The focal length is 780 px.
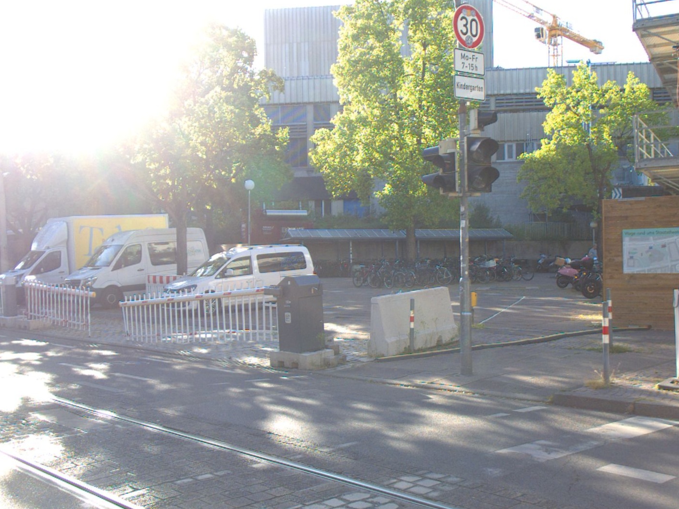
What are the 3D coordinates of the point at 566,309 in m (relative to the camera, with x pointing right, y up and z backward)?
(5.86, -1.34, -20.09)

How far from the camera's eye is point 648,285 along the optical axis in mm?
15408

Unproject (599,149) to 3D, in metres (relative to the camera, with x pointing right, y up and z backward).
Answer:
(14.49, 5.58, -43.29)

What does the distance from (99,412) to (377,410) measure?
309 cm

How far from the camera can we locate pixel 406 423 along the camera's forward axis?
25.5 ft

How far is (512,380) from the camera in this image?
10.4 m

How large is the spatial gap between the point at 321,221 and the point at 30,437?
50.9 metres

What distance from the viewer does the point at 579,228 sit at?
2233 inches

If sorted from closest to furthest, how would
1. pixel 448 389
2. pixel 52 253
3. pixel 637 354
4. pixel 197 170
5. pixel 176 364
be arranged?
1. pixel 448 389
2. pixel 637 354
3. pixel 176 364
4. pixel 197 170
5. pixel 52 253

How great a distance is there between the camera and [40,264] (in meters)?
30.9

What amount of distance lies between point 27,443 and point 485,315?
13.4 meters

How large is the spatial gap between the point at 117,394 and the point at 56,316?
37.8ft

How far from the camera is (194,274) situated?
78.1 feet

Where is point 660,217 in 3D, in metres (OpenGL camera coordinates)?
(6.28, 0.69, -15.19)

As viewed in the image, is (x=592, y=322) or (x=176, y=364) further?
(x=592, y=322)

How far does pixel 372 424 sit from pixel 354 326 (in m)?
10.2

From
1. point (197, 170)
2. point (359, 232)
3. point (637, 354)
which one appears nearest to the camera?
point (637, 354)

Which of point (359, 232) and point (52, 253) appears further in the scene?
point (359, 232)

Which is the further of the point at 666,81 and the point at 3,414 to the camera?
the point at 666,81

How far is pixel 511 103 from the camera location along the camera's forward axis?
205 feet

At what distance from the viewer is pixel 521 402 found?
905 centimetres

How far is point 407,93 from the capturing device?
4115 cm

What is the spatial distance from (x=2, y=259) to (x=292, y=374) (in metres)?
29.1
